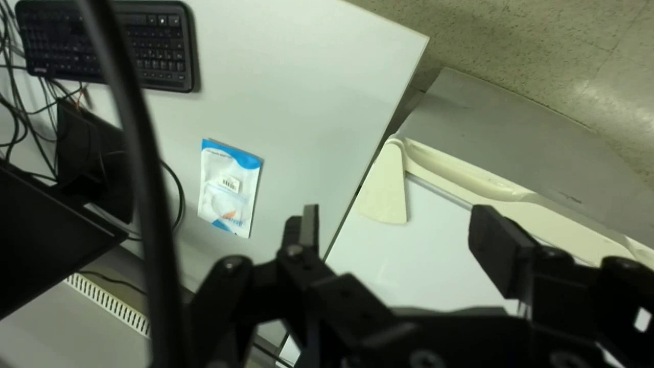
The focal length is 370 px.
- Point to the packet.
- <230, 187>
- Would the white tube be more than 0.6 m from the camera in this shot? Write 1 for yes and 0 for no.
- There isn't a white tube in this view.
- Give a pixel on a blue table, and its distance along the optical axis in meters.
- I can't tell, because I don't see any blue table.
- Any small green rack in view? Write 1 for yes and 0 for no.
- 0
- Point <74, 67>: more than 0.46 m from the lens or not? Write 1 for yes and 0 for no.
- 1
